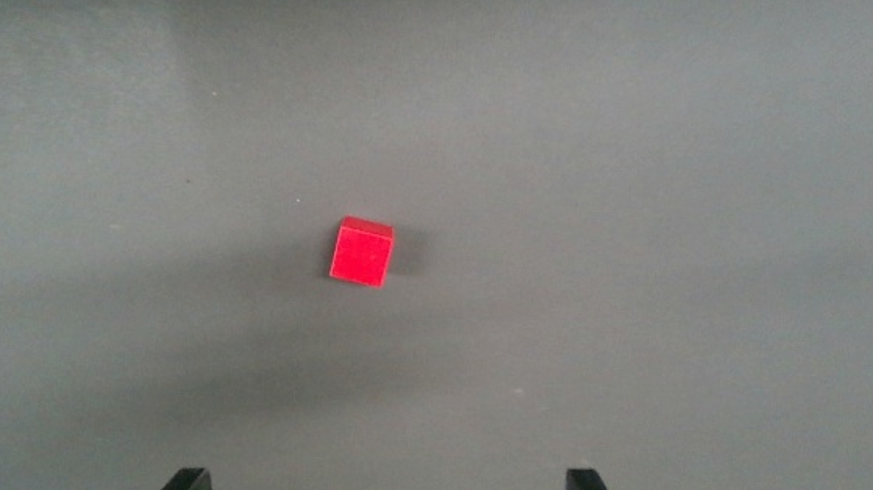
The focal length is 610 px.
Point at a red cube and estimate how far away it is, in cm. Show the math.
Pixel: (366, 241)
Opposite edges: (355, 281), (369, 222)
Size in the image = √((369 - 355)² + (281 - 222)²) = 61 px
True size ≈ 4.0 cm
Depth = focal length × true size / size in the image = 610 × 4.0 / 61 = 40.0 cm
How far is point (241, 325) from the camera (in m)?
0.436
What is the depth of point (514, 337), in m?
0.449
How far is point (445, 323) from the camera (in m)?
0.443
